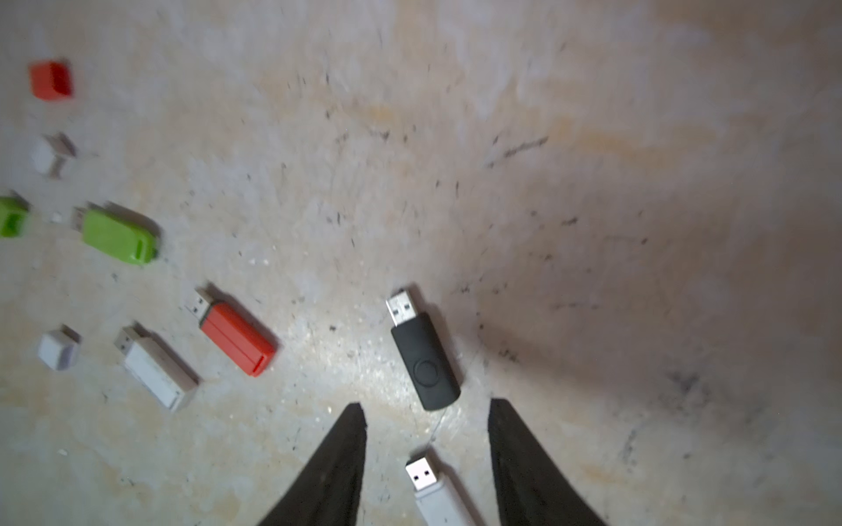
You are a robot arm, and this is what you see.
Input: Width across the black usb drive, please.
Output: Approximately 0.7 inches.
